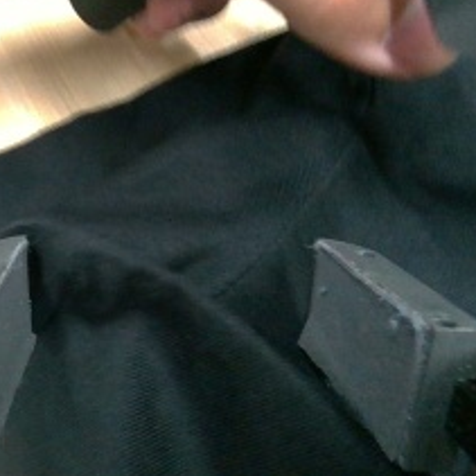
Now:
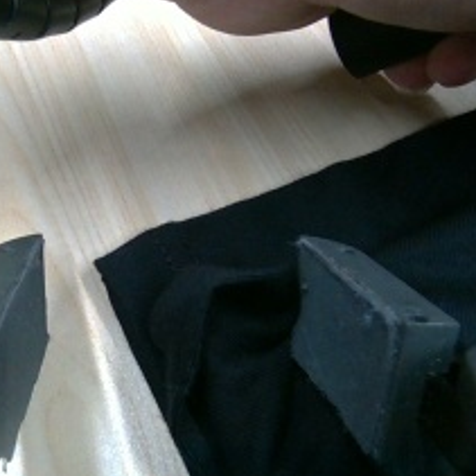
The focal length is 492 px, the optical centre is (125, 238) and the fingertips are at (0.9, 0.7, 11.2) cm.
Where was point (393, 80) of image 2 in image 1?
[141, 29]
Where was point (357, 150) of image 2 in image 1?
[112, 99]
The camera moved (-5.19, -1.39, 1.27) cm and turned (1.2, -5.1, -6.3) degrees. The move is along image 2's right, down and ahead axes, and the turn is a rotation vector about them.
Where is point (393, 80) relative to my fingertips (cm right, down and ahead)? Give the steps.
In image 1: (141, 29)
Lens distortion: small
Without the rotation = (141, 29) rotated by (-1.2, 5.1, 6.3) degrees = (207, 45)
Parallax in x = 207 - 393 = -186 px
Pixels from centre = 207 - 125 = 82 px
Depth = (focal length × move right - pixels from centre × move ahead) / parallax = (492 × (-5.19) - 82 × 1.27) / (-186) = (-2553.48 - 104.14) / (-186) = -2657.62 / (-186) = 14.3 cm
Right of the camera = (x - centre x) × depth / focal length = (393 - 125) × 14.3 / 492 = 7.8 cm
Down from the camera = (y - centre y) × depth / focal length = (80 - 238) × 14.3 / 492 = -4.6 cm
Offset = (right, down, depth) - fingertips = (7.8, -4.6, 14.3) - (0.9, 0.7, 11.2) = (6.9, -5.3, 3.1) cm
If I closed now, would that point be between the fingertips? no
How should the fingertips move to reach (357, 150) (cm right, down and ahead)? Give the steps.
In image 1: (112, 99)
Lens distortion: small
Without the rotation = (112, 99) rotated by (-1.2, 5.1, 6.3) degrees = (170, 111)
Parallax in x = 170 - 357 = -187 px
Pixels from centre = 170 - 125 = 45 px
Depth = (focal length × move right - pixels from centre × move ahead) / parallax = (492 × (-5.19) - 45 × 1.27) / (-187) = (-2553.48 - 57.15) / (-187) = -2610.63 / (-187) = 14.0 cm
Right of the camera = (x - centre x) × depth / focal length = (357 - 125) × 14.0 / 492 = 6.6 cm
Down from the camera = (y - centre y) × depth / focal length = (150 - 238) × 14.0 / 492 = -2.5 cm
Offset = (right, down, depth) - fingertips = (6.6, -2.5, 14.0) - (0.9, 0.7, 11.2) = (5.7, -3.2, 2.8) cm
If I closed now, would that point be between the fingertips? no
